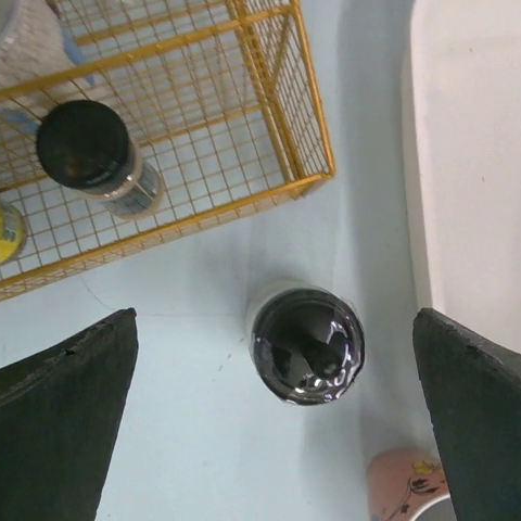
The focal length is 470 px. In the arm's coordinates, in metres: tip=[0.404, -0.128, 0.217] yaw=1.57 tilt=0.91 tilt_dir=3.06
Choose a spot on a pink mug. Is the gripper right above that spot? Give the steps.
Pink mug: at (406, 478)
Going straight down, the gripper lands at: (251, 297)
Offset right in the picture ≈ 0.096 m
Offset up in the picture ≈ -0.115 m
Picture right, in the arm's axes = (cos(yaw), sin(yaw)) = (cos(1.57), sin(1.57)) = (0.001, 1.000)
Picture up, in the arm's axes = (-sin(yaw), cos(yaw)) = (-1.000, 0.001)
Move = offset right × picture right + offset up × picture up = 0.096 × (0.001, 1.000) + (-0.115) × (-1.000, 0.001) = (0.115, 0.096) m
Goal = tip + move = (0.404, -0.128) + (0.115, 0.096) = (0.519, -0.032) m
Distance to move = √(0.115² + 0.096²) = 0.150 m
Lined up (within 0.02 m)? 0.150 ≥ 0.02, so no
